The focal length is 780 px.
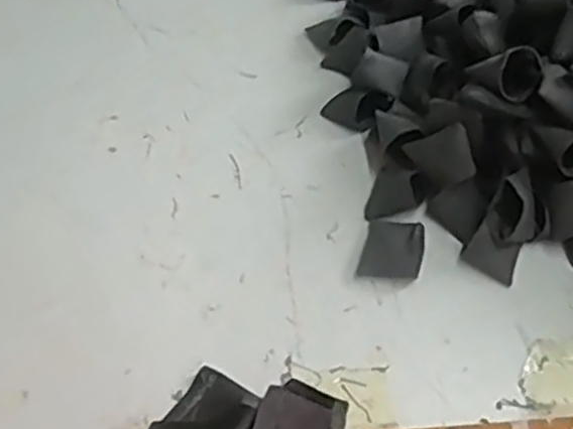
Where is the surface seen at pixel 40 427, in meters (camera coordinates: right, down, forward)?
(-0.138, 0.120, 0.445)

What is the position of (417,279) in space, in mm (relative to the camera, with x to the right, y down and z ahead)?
(82, 41, 489)

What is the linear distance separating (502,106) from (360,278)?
14.1 centimetres

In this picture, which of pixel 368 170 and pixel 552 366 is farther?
pixel 368 170

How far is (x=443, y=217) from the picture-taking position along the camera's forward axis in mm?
516

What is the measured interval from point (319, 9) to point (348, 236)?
0.769 feet

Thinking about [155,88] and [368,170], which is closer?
[368,170]

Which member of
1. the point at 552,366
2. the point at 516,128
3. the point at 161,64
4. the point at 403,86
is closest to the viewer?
the point at 552,366

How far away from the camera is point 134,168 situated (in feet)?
1.83

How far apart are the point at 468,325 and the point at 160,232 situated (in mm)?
209

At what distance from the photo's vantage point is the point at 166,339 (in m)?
0.48

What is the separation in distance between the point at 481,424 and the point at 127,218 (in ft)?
0.87

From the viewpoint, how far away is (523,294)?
0.48 metres

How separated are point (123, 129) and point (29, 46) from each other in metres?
0.13

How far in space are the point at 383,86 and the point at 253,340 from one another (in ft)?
0.69

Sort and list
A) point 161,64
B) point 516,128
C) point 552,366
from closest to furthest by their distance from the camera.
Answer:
1. point 552,366
2. point 516,128
3. point 161,64

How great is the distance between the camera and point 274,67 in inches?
24.28

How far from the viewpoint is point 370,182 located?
21.42 inches

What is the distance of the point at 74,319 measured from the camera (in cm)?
48.7

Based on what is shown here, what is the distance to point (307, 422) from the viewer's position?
418 millimetres

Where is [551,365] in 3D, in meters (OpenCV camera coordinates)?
(0.156, 0.089, 0.454)

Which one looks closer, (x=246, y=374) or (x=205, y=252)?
(x=246, y=374)

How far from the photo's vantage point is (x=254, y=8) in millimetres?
662
